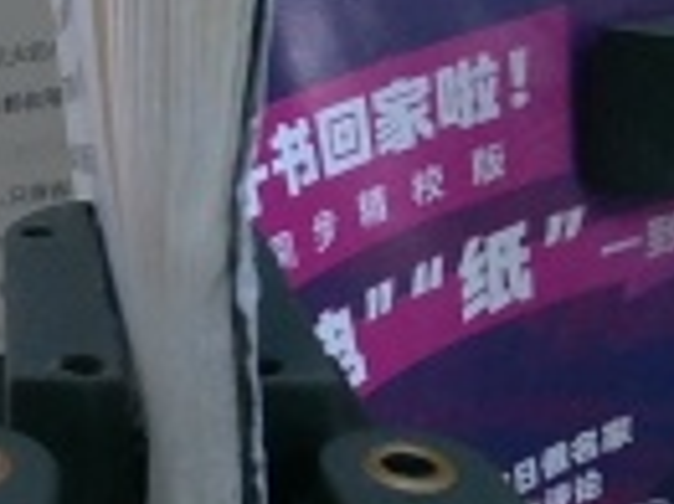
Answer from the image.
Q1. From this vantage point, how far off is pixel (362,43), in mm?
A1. approximately 154 millimeters

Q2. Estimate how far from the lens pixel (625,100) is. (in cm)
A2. approximately 16.7 centimeters

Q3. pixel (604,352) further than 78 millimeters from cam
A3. yes

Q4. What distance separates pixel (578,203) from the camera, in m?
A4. approximately 0.175 meters

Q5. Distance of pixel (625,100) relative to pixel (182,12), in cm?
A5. approximately 10.3 centimeters

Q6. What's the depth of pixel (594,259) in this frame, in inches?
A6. approximately 7.0 inches

